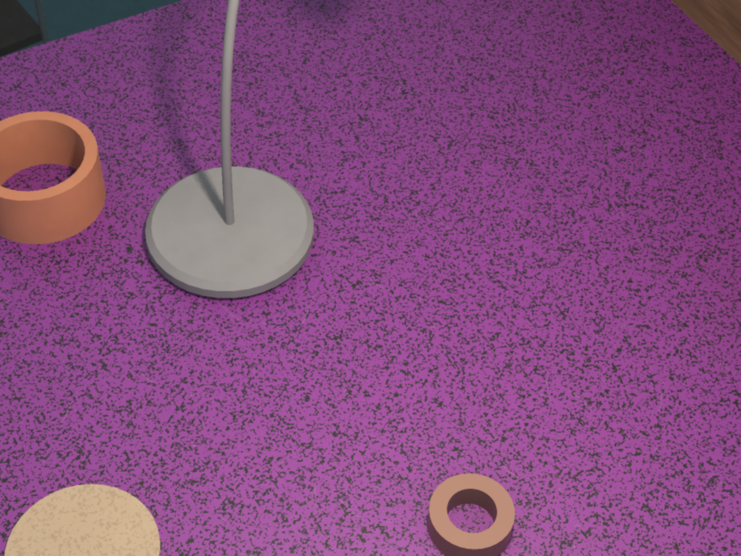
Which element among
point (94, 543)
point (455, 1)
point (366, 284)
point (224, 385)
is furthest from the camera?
point (455, 1)

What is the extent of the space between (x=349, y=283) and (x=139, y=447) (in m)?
0.201

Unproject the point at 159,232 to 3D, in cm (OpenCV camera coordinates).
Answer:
(-15.7, -3.4, 98.2)

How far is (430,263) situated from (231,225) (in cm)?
15.2

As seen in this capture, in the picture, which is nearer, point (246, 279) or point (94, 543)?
point (94, 543)

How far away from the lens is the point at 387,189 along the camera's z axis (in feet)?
3.416

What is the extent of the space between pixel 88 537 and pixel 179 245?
0.238m

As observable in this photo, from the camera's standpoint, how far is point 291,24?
1.167 metres

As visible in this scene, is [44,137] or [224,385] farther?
[44,137]

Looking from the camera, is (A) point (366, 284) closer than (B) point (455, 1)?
Yes

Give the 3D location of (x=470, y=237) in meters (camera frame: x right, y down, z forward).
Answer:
(0.077, -0.031, 1.011)

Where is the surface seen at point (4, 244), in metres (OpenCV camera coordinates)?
(-0.276, -0.025, 0.994)

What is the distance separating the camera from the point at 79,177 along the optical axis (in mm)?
974

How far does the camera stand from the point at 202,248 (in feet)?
3.192

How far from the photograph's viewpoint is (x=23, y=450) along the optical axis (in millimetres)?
879

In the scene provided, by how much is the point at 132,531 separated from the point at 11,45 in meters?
1.398

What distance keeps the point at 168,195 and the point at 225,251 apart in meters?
0.073

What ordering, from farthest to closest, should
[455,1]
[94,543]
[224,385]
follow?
1. [455,1]
2. [224,385]
3. [94,543]

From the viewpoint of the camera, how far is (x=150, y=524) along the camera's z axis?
0.841 m

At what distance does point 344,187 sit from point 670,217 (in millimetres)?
256

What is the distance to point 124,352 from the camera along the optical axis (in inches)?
36.71

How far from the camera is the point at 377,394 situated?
3.003ft

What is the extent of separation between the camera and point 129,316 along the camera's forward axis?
0.954 meters
